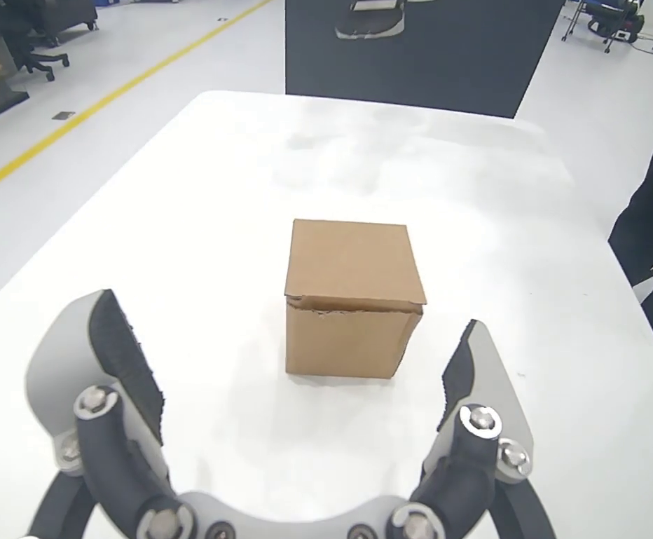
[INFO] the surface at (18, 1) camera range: 244.5 centimeters
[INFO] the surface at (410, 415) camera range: 23.9 centimeters
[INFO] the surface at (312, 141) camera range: 50.9 centimeters
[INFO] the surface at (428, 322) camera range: 29.9 centimeters
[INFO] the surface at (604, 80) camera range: 327.0 centimeters
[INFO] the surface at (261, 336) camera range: 27.5 centimeters
